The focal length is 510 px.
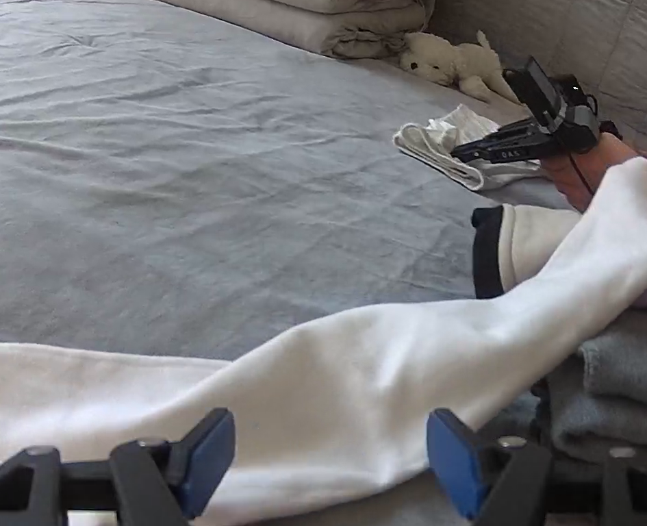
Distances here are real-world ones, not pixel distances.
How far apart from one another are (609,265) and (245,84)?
1.799ft

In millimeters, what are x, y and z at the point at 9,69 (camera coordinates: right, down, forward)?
(-377, -240, 503)

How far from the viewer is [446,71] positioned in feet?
3.451

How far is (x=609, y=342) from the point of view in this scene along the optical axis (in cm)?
19.6

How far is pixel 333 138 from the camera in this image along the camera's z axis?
0.561m

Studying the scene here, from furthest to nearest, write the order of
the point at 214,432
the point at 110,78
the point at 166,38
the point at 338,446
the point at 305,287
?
the point at 166,38, the point at 110,78, the point at 305,287, the point at 338,446, the point at 214,432

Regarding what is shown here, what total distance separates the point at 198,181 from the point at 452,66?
33.71 inches

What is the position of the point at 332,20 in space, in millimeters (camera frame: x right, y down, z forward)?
(17, -487, 951)

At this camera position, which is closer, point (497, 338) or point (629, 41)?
point (497, 338)

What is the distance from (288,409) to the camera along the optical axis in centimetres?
21.4

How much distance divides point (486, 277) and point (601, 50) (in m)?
1.175

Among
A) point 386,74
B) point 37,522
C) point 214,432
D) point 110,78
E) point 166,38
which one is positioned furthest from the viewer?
point 386,74

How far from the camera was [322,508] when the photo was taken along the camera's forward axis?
18.3cm

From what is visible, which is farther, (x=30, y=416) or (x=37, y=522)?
(x=30, y=416)

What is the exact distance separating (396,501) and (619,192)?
0.208 meters

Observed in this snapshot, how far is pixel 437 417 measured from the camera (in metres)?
0.129

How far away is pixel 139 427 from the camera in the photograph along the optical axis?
0.603 ft

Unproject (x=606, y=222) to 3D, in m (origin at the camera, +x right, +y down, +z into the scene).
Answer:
(0.156, -0.025, 0.252)

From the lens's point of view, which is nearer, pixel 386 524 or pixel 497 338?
pixel 386 524

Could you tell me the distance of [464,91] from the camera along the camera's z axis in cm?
106.1

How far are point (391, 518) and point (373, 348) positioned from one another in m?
0.079

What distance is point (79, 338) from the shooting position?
0.221 m

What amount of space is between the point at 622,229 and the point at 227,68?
0.604 metres
